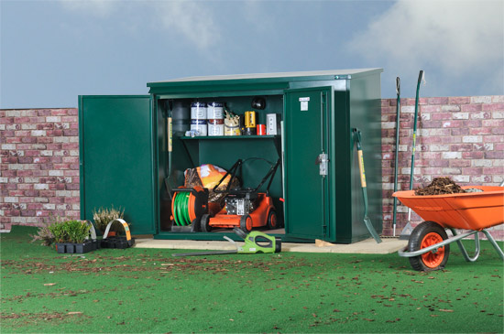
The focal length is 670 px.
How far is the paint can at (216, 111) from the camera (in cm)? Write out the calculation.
Endpoints: (215, 102), (215, 119)
Real size ~ 22.1 cm
Size in pixels = 119 - 102 = 17 px
Distance = focal length * real size / size in pixels = 670 * 22.1 / 17 = 871.0 cm
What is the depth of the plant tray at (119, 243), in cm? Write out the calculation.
Endpoints: (100, 242), (134, 242)
Real size ~ 39.7 cm
Size in pixels = 134 - 100 = 34 px
Distance = focal length * real size / size in pixels = 670 * 39.7 / 34 = 782.3 cm
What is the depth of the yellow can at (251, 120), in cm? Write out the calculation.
Endpoints: (250, 110), (250, 127)
Real size ~ 21.2 cm
Size in pixels = 127 - 110 = 17 px
Distance = focal length * real size / size in pixels = 670 * 21.2 / 17 = 835.5 cm
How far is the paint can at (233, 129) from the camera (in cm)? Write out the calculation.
Endpoints: (224, 130), (240, 130)
Real size ~ 20.9 cm
Size in pixels = 240 - 224 = 16 px
Distance = focal length * real size / size in pixels = 670 * 20.9 / 16 = 875.2 cm
